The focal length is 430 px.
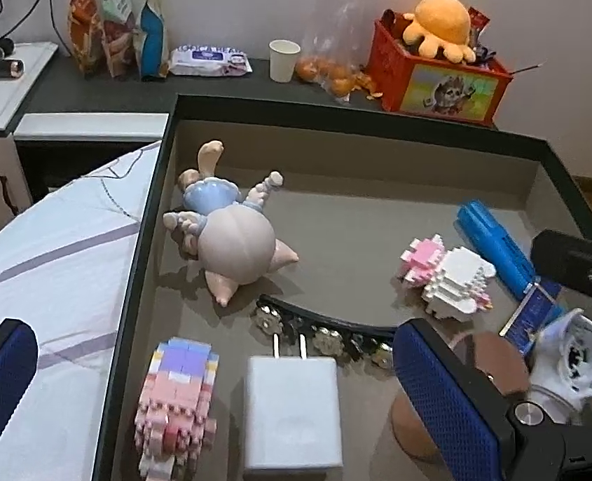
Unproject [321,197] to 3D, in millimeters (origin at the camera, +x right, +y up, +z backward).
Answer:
(17, 28, -288)

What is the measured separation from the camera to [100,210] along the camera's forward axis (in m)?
0.247

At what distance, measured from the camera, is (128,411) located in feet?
0.504

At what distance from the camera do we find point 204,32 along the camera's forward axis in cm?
99.2

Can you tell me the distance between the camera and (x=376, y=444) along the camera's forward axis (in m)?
0.188

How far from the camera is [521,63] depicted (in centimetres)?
116.8

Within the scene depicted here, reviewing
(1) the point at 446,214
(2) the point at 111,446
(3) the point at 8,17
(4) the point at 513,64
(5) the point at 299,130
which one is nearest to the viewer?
(2) the point at 111,446

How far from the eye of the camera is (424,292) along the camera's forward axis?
235 mm

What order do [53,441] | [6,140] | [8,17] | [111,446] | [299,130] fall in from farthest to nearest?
1. [8,17]
2. [6,140]
3. [299,130]
4. [53,441]
5. [111,446]

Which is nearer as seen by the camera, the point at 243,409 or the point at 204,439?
the point at 204,439

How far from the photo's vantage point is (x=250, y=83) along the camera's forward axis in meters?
0.972

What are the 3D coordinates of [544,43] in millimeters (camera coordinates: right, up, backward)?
(833, 588, -1120)

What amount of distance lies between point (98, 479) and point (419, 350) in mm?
102

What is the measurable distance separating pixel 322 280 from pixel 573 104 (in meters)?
1.587

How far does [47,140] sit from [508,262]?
825 mm

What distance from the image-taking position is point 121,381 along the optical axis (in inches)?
5.65

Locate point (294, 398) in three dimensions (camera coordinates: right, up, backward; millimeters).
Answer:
(1, -66, -174)

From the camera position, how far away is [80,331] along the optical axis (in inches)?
7.65

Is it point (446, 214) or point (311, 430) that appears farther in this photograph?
point (446, 214)

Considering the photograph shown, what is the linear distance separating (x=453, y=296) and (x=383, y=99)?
88.8 cm

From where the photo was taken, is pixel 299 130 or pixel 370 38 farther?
pixel 370 38

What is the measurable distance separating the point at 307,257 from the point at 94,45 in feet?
2.959

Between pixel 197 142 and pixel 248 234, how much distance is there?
0.091 metres
